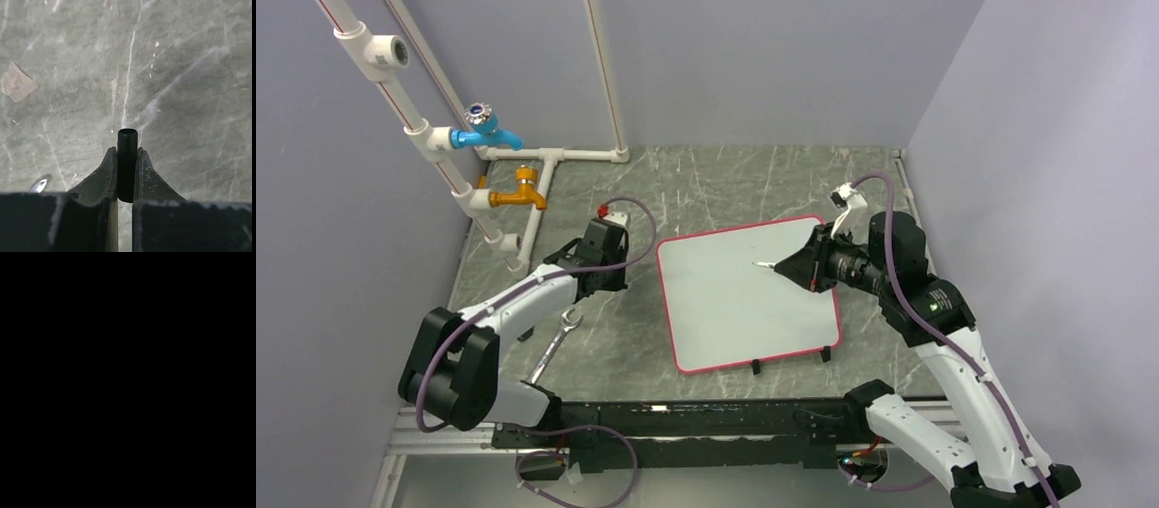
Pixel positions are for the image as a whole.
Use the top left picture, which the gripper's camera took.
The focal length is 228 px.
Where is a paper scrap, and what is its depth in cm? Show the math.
Location: (17, 83)
Endpoints: (3, 73), (28, 95)
Size in the image = √((28 - 3)² + (95 - 73)²) = 33 px
True size ≈ 3.2 cm
Depth = focal length × true size / size in the image = 228 × 3.2 / 33 = 22.1 cm
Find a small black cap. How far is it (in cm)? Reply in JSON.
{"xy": [127, 138], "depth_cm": 11.9}
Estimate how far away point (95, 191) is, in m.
0.08
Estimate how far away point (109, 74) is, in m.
0.22
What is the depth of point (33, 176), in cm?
24.2
